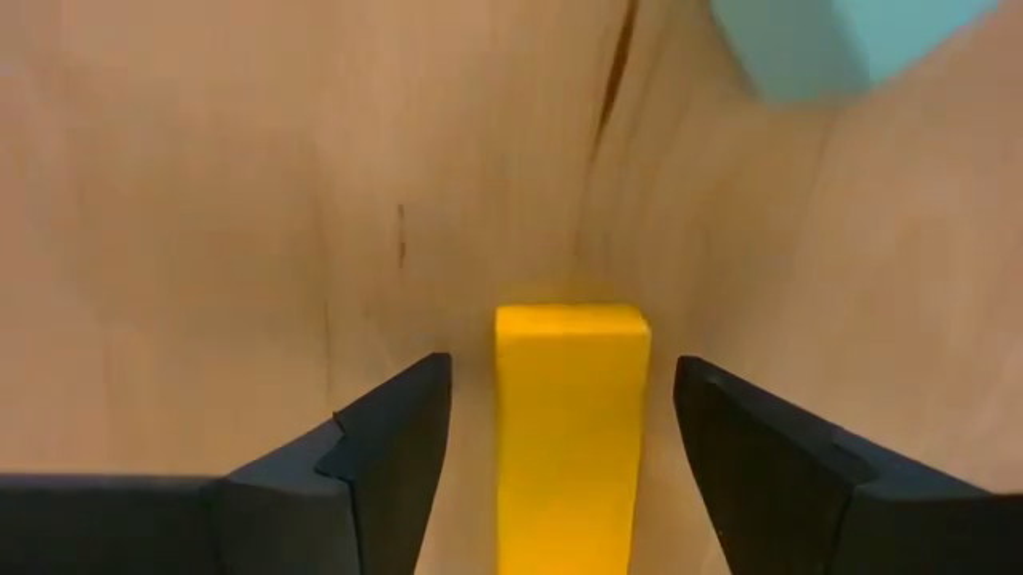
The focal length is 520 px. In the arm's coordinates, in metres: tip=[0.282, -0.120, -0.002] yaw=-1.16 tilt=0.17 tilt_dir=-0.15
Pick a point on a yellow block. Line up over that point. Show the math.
Yellow block: pixel (571, 417)
Spot straight below the gripper: (564, 382)
Offset right in the image ≈ 0.000 m
Offset up in the image ≈ -0.003 m
Image right, in the arm's axes = (cos(yaw), sin(yaw)) = (cos(-1.16), sin(-1.16)) = (0.399, -0.917)
Image up, in the arm's axes = (-sin(yaw), cos(yaw)) = (0.917, 0.399)
Move = offset right × image right + offset up × image up = 0.000 × (0.399, -0.917) + (-0.003) × (0.917, 0.399) = (-0.003, -0.001) m
Target = tip + move = (0.282, -0.120) + (-0.003, -0.001) = (0.279, -0.121) m
Length of the move = √((-0.003)² + (-0.001)²) = 0.003 m
Lined up before moving (within 0.02 m)? 0.003 < 0.02, so yes
